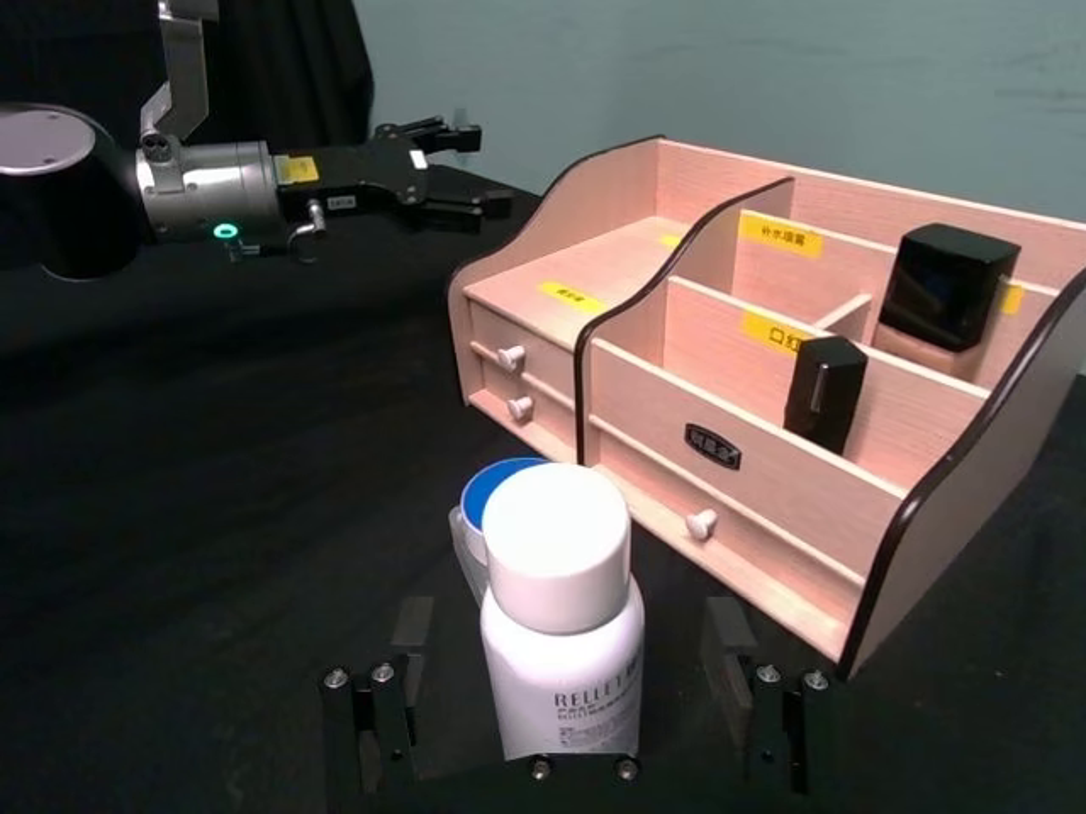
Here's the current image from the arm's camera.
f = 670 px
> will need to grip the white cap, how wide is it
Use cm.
3.2
